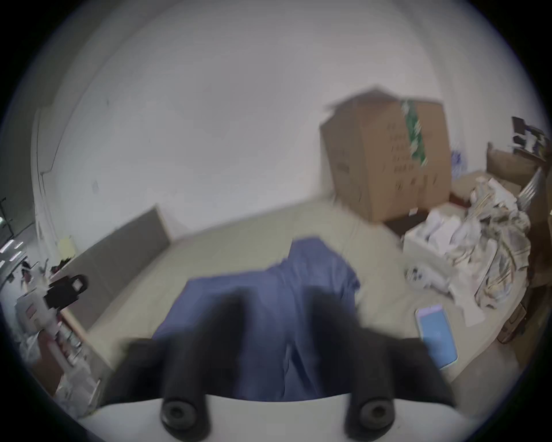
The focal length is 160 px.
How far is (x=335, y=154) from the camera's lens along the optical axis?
88.1 centimetres

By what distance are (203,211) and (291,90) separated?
117.6 cm

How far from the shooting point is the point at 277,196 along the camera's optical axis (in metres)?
1.217

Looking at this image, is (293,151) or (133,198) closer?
(293,151)

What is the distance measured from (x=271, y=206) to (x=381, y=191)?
0.822m

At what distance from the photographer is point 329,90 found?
2.924 ft

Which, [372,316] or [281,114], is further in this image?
[281,114]

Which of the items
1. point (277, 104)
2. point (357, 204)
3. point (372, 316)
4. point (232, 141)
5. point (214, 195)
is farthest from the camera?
point (214, 195)

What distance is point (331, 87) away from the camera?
34.54 inches

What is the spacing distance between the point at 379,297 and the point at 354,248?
0.248 meters

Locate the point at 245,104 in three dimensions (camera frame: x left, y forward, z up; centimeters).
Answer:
(21.9, 97.9, 84.4)

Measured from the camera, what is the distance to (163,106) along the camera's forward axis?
38.36 inches

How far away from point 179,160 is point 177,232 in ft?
2.228

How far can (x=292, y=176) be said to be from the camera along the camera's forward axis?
115.8 centimetres

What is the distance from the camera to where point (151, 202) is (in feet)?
4.267

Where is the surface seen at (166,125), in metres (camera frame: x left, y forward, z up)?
(0.937, 1.040, 0.827)

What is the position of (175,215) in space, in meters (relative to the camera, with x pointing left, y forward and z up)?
(0.934, 1.332, 0.050)

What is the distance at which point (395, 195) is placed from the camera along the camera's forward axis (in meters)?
0.555

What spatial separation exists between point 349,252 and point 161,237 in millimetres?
1471

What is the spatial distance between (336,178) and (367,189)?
1.533ft

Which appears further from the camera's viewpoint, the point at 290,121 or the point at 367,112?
the point at 290,121

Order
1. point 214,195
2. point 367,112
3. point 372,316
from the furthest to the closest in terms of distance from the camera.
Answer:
point 214,195, point 367,112, point 372,316

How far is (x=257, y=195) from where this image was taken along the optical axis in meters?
1.225
